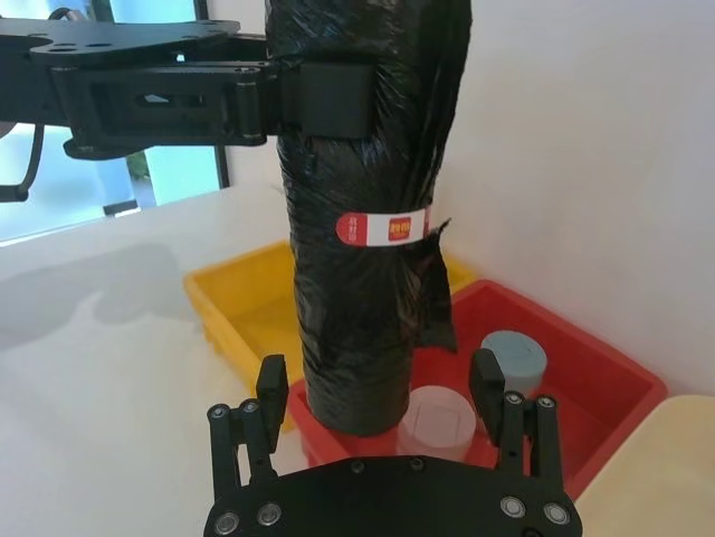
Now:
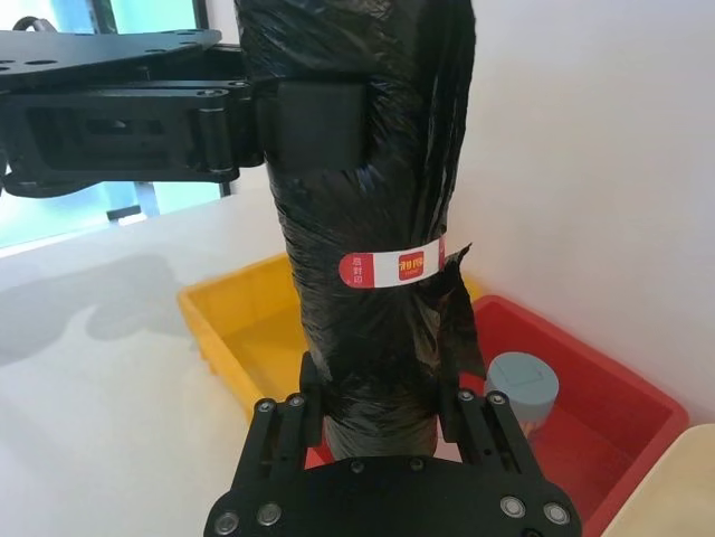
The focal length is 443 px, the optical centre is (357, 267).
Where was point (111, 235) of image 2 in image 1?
[113, 225]
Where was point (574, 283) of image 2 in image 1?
[562, 266]
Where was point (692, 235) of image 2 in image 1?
[669, 218]
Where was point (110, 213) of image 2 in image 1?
[106, 207]
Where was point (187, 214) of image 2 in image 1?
[188, 204]
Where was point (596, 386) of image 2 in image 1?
[581, 363]
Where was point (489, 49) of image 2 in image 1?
[481, 43]
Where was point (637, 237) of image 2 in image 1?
[619, 221]
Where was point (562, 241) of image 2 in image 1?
[550, 225]
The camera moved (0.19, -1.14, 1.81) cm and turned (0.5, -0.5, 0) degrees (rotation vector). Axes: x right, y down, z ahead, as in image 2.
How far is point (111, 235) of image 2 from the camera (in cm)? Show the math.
Match in image 1: (113, 225)
Lens distortion: small
Without the rotation = (113, 225) rotated by (-0.5, 0.5, 0) degrees = (118, 229)
Parallax in x = 118 − 111 = 7 px, too small to triangulate
Depth ≈ 62.3 cm
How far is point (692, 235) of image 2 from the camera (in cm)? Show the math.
Match in image 1: (669, 218)
Lens distortion: small
Without the rotation = (669, 218) rotated by (-0.5, 0.5, 0) degrees = (675, 222)
Parallax in x = 675 − 692 = -17 px
Pixels from centre = 675 − 357 = 318 px
Depth = (focal length × move right − pixels from centre × move ahead) / parallax = (443 × 0.19 − 318 × 1.81) / (-17) = (84.17 − 575.58) / (-17) = -491.41 / (-17) = 28.9 cm
